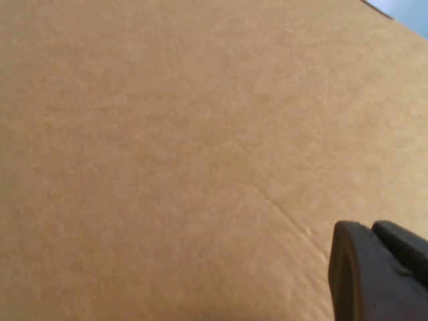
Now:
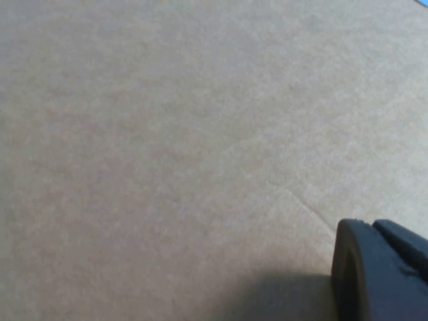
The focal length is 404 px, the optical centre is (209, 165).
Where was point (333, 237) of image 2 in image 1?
[291, 226]
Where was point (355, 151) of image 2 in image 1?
[315, 152]
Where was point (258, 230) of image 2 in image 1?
[226, 221]
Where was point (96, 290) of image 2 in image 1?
[88, 273]
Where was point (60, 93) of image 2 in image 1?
[57, 109]
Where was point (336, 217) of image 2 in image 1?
[295, 210]
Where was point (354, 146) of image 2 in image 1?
[314, 148]
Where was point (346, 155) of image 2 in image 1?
[307, 156]
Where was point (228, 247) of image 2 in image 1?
[200, 236]
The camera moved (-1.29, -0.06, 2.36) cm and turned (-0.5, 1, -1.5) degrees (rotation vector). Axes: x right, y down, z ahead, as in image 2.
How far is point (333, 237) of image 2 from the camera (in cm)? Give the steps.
Same point in image 1: (291, 226)
Lens distortion: small
Without the rotation = (291, 226) rotated by (0.5, -1, 1.5) degrees = (282, 224)
Disparity in x = 282 − 333 = -51 px
Pixels from centre = 282 − 209 = 73 px
Depth = (focal length × move right − pixels from centre × move ahead) ÷ disparity = (404 × (-1.29) − 73 × 2.36) ÷ (-51) = (-521.16 − 172.28) ÷ (-51) = -693.44 ÷ (-51) = 13.6 cm
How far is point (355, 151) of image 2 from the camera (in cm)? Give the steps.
Same point in image 1: (315, 152)
Lens distortion: small
Without the rotation = (315, 152) rotated by (0.5, -1, 1.5) degrees = (308, 151)
Disparity in x = 308 − 355 = -47 px
Pixels from centre = 308 − 209 = 99 px
Depth = (focal length × move right − pixels from centre × move ahead) ÷ disparity = (404 × (-1.29) − 99 × 2.36) ÷ (-47) = (-521.16 − 233.64) ÷ (-47) = -754.8 ÷ (-47) = 16.1 cm
